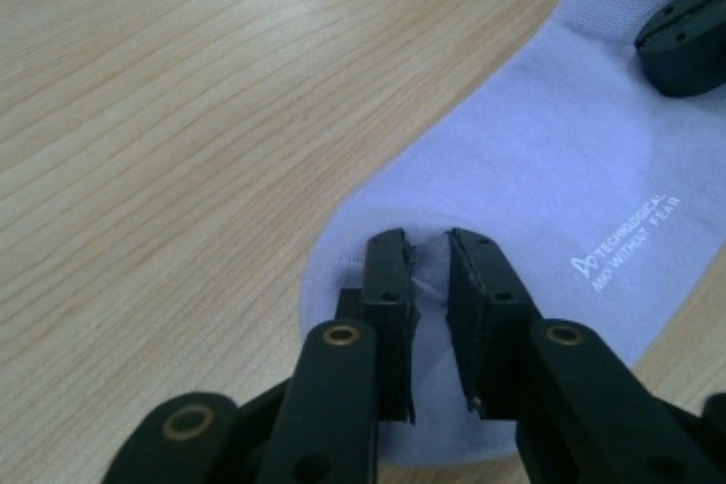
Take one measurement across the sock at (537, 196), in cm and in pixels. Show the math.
Actual size ≈ 8.5 cm
Edge pixels: (456, 107), (660, 330)
Size in pixels = √((660 − 456)² + (330 − 107)²) = 302 px
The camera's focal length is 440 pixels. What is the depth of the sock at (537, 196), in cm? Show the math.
Distance from the camera = focal length × actual size ÷ size in pixels = 440 × 8.5 ÷ 302 = 12.4 cm
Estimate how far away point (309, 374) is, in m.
0.062
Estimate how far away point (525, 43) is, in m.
0.158
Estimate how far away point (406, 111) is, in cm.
14.5
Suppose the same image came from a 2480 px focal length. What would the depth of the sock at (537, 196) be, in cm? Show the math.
Distance from the camera = focal length × actual size ÷ size in pixels = 2480 × 8.5 ÷ 302 = 69.8 cm
